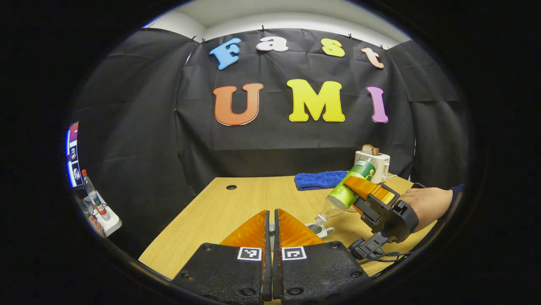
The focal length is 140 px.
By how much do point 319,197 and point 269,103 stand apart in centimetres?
59.9

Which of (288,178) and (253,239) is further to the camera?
(288,178)

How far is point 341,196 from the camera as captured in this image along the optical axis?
21.9 cm

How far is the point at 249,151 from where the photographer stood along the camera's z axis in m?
0.732

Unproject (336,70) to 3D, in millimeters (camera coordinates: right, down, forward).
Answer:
(445, -633, 637)

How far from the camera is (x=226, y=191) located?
1.889 ft

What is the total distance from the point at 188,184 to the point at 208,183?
0.467ft

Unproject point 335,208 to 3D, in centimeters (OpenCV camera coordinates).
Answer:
(13.0, 11.6, 22.1)

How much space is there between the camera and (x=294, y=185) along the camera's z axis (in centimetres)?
62.7

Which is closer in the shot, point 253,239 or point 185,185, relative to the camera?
point 253,239

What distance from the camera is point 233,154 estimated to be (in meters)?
0.743

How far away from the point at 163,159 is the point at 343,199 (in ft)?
2.801

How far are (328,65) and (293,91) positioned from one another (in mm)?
359

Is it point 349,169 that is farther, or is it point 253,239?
point 349,169

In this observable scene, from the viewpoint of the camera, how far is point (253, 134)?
72.6 cm

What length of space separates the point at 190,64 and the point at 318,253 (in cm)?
119.4

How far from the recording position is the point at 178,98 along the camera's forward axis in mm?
674

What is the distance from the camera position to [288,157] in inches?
28.62

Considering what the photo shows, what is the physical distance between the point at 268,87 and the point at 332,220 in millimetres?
802

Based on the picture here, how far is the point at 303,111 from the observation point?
0.699 m

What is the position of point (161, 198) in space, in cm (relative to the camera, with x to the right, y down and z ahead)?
(-62.5, 28.4, 55.9)
